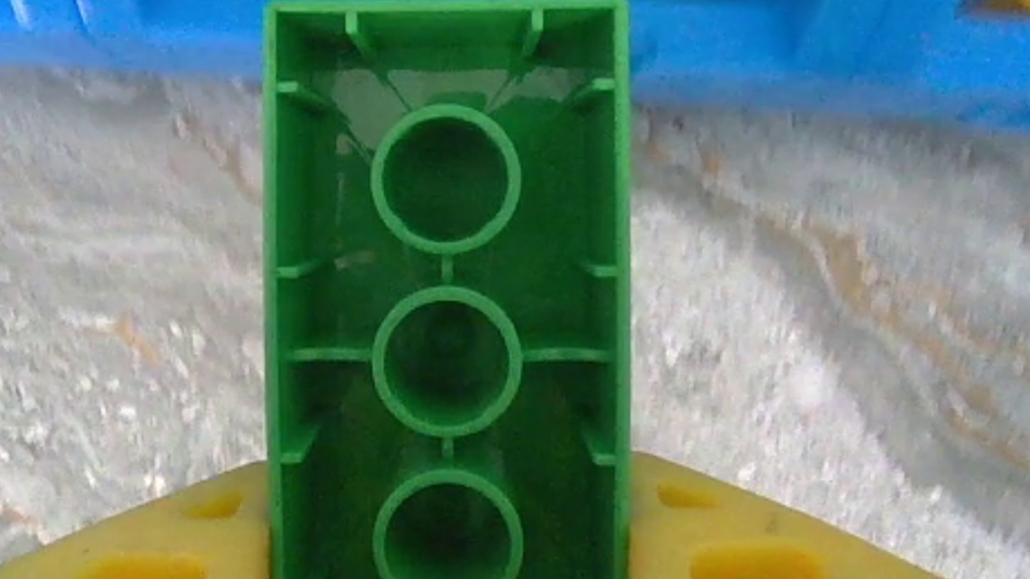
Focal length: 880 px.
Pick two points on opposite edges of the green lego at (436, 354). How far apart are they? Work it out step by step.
Real span ≈ 3.1 cm
Opposite edges: (265, 354), (627, 354)
Apparent span = 627 - 265 = 362 px
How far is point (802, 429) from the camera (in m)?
0.216
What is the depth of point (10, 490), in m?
0.211
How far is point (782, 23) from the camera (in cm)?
17.3
